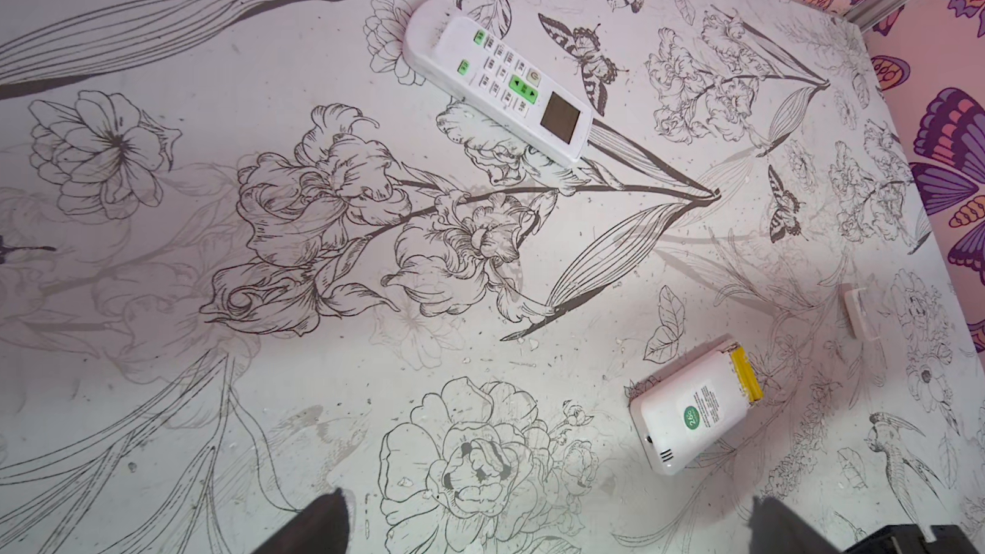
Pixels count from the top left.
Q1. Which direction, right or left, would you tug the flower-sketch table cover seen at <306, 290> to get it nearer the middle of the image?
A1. right

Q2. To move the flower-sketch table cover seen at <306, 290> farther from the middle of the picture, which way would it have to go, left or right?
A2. left

